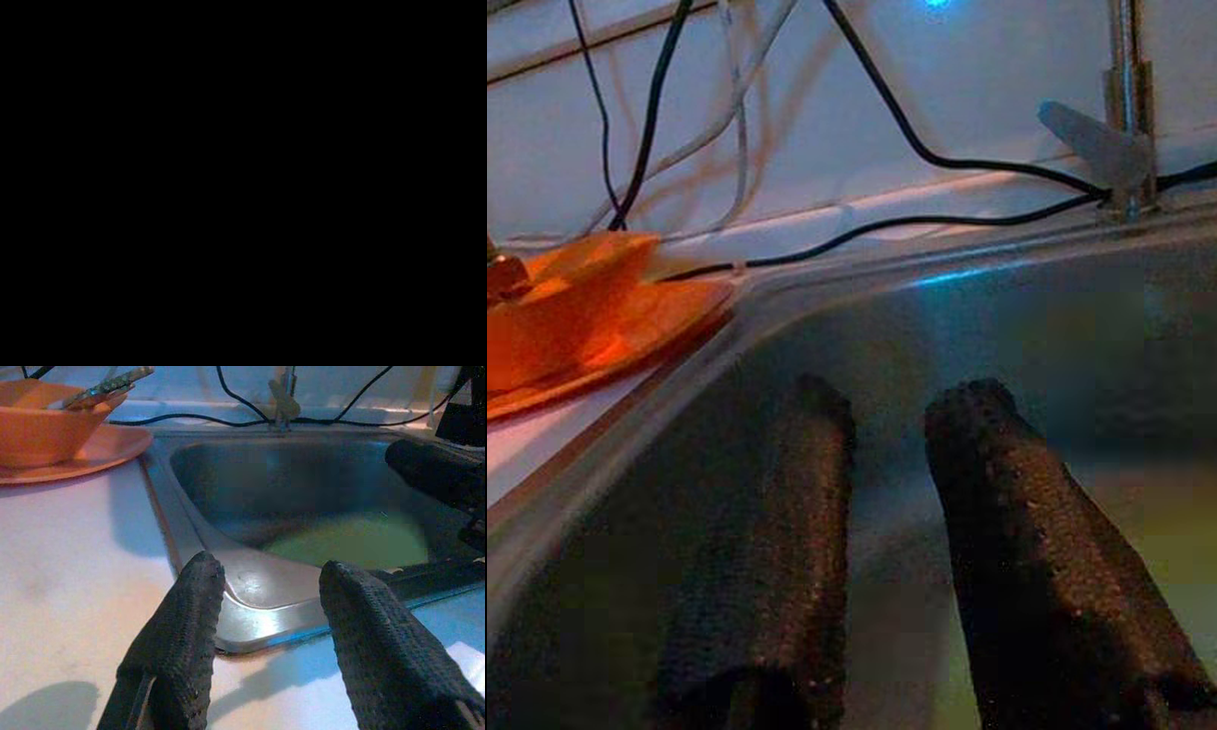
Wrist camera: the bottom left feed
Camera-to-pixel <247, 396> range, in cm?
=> 52.8
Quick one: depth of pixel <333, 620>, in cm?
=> 9.2
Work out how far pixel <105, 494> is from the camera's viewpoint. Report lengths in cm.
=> 26.8
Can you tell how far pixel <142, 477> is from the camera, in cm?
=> 31.1
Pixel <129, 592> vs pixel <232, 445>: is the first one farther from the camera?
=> Nope.
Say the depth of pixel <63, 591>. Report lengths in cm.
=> 15.8
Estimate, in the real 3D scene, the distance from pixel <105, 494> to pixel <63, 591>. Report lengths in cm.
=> 13.4
